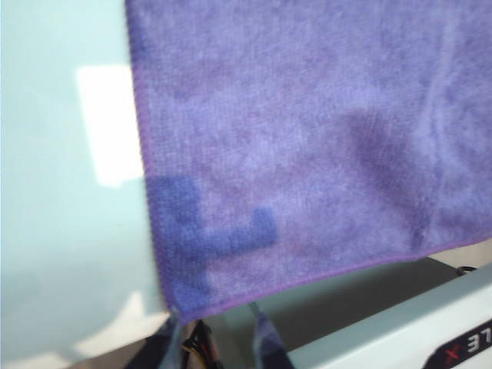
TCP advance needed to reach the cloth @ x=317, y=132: 9.3 cm
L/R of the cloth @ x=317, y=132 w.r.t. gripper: Right
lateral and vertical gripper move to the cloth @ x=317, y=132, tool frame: Right: 3.9 cm, then up: 2.1 cm
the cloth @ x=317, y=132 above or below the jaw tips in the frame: Above
